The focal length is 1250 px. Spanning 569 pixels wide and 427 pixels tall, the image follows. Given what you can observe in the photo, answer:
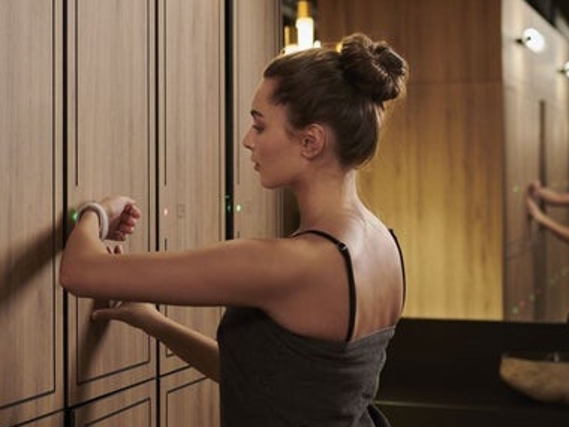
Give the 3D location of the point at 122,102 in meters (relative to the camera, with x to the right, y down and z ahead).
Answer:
(-0.40, -0.27, 3.07)

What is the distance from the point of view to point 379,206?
536cm

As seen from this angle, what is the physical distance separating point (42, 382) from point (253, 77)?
5.12 feet

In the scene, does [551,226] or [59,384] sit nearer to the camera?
[59,384]

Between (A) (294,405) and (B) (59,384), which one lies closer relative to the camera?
(A) (294,405)

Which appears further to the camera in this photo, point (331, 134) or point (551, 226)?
point (551, 226)

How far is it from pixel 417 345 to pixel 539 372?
667 millimetres

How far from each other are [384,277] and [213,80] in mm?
1481

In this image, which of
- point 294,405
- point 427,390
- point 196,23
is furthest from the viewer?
point 427,390

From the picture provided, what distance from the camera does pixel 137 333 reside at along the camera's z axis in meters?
3.19

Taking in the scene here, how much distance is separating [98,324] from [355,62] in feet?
3.36

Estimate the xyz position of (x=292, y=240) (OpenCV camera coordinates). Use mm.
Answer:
(14, 47, 2197)

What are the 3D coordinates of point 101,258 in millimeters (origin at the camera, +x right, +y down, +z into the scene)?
(-338, 83, 2286)

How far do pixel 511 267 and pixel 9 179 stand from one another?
3008mm

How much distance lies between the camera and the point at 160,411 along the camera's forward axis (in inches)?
132

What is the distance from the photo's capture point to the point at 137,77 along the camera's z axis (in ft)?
10.3

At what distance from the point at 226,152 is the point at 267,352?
5.17 ft

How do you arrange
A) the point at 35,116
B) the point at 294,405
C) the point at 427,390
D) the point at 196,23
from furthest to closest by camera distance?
the point at 427,390 → the point at 196,23 → the point at 35,116 → the point at 294,405

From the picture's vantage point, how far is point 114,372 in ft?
10.1

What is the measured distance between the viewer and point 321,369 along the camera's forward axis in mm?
2205

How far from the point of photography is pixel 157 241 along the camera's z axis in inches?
129

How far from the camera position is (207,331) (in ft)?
12.0

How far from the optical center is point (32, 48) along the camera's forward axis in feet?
8.73
